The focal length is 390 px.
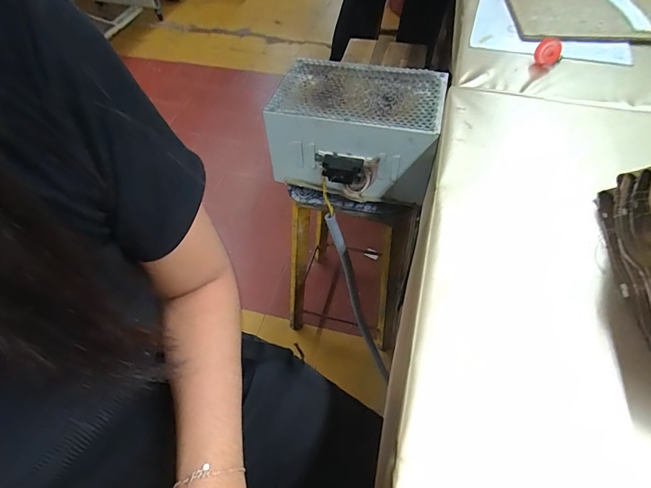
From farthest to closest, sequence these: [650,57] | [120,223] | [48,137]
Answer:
[650,57]
[120,223]
[48,137]

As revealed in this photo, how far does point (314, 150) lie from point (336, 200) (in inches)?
4.23

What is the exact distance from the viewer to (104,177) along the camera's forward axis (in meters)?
0.20

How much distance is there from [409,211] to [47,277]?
2.015ft

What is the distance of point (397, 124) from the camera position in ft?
2.07

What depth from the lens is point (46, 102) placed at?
16.3 cm

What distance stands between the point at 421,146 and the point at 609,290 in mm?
331

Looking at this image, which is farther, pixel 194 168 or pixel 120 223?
pixel 194 168

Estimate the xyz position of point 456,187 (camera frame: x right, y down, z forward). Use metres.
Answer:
(0.177, -0.076, 0.518)

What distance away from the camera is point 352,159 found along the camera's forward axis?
0.68 m

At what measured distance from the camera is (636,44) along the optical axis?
2.530ft

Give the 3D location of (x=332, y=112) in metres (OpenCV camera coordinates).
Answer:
(0.013, -0.224, 0.655)

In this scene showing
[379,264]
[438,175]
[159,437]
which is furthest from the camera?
[379,264]

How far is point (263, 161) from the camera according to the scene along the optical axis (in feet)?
6.00

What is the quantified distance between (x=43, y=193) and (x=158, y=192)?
0.229ft

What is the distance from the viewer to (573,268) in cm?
45.0

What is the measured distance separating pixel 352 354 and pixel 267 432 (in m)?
0.74

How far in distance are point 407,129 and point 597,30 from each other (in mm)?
517

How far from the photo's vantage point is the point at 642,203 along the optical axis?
451 millimetres

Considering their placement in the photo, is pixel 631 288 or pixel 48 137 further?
pixel 631 288

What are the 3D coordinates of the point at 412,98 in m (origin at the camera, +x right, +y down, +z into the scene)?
(0.155, -0.259, 0.686)

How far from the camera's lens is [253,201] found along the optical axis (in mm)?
1903

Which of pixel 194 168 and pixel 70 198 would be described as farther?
pixel 194 168
